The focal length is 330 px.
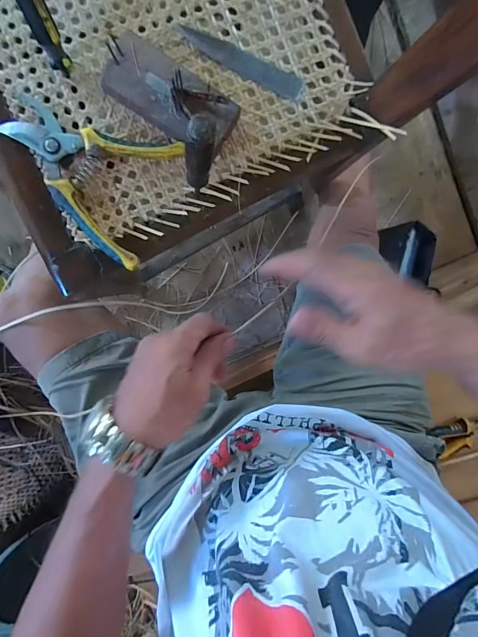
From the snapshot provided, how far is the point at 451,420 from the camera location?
1.776ft

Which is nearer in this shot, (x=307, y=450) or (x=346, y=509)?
(x=346, y=509)

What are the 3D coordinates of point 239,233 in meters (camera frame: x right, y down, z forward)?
(0.002, -0.202, 0.789)

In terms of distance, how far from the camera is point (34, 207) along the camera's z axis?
1.120 feet

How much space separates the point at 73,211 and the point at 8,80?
0.143 m

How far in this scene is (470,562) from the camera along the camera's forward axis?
0.808ft

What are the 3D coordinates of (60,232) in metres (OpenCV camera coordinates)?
(-0.187, -0.090, 0.348)

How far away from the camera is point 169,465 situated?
0.395m

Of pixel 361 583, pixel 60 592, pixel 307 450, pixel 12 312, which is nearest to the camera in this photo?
pixel 361 583

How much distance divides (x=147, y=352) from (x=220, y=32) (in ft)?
1.105

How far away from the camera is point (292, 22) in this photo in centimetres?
34.8

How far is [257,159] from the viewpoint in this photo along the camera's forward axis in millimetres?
359

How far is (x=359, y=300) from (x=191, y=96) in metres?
0.252

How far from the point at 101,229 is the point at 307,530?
33.5 centimetres

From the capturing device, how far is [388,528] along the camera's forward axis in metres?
0.248

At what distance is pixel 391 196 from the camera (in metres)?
0.793

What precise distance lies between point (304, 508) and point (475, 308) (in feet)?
1.651

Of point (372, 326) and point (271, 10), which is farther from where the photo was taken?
point (271, 10)

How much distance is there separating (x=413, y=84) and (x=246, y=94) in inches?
6.33

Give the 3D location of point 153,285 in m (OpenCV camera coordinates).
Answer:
(-0.204, -0.080, 0.791)

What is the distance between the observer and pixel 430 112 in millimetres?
776

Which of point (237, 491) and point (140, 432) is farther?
point (237, 491)

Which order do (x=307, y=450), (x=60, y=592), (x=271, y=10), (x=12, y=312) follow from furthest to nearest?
(x=12, y=312) > (x=271, y=10) > (x=307, y=450) > (x=60, y=592)
